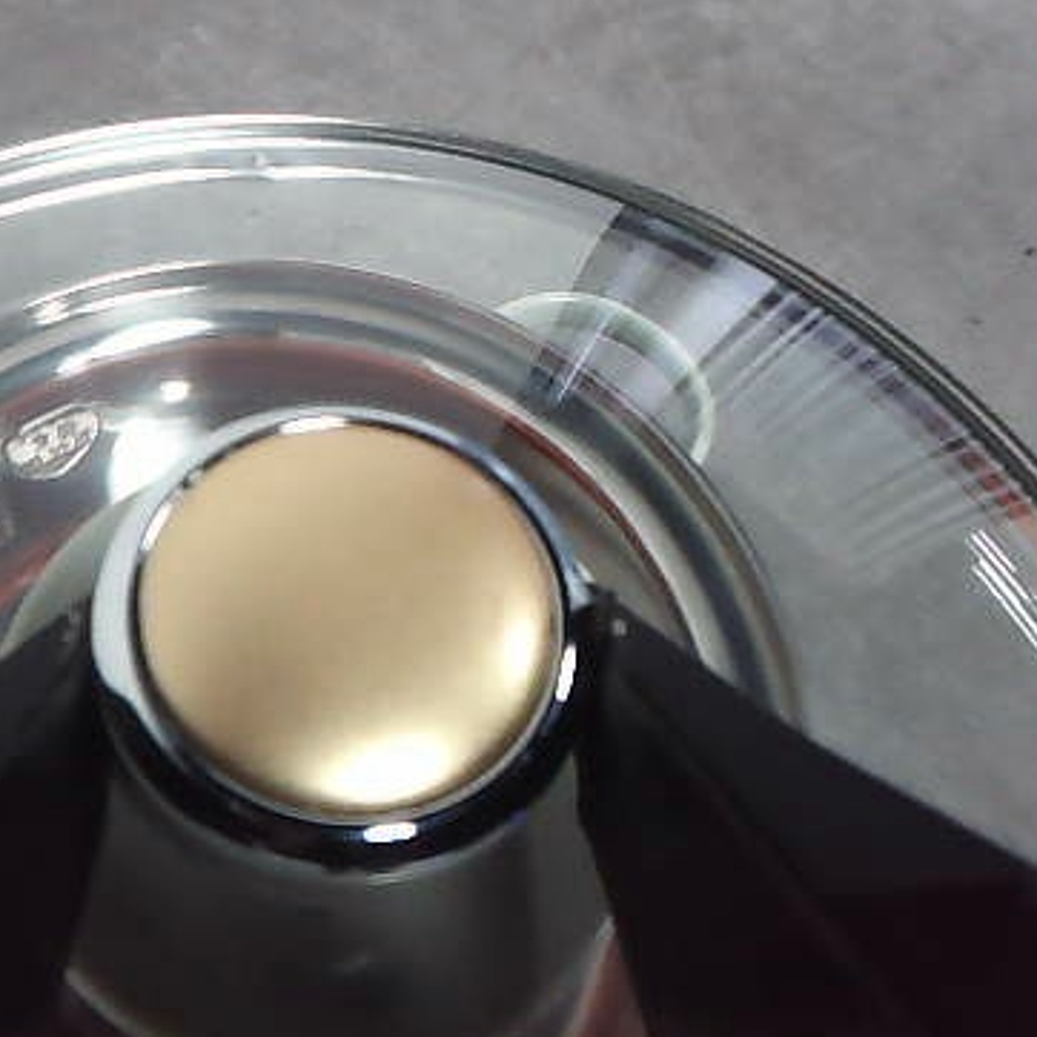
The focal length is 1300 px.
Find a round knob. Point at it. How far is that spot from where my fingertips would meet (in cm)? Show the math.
Where the fingertips would meet: pixel (340, 630), depth: about 13.3 cm
Round knob: pixel (350, 597), depth: about 11.0 cm
Forward = object depth - fingertip depth = 11.0 - 13.3 = -2.3 cm
Right of the fingertips: about 0.1 cm
Down from the fingertips: about -0.7 cm
Straight-line distance = sqrt(forward^2 + right^2 + down^2) = sqrt((-2.3)^2 + 0.1^2 + (-0.7)^2) = 2.4 cm
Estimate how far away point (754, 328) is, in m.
0.213
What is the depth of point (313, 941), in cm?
11.6
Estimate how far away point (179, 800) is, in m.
0.103
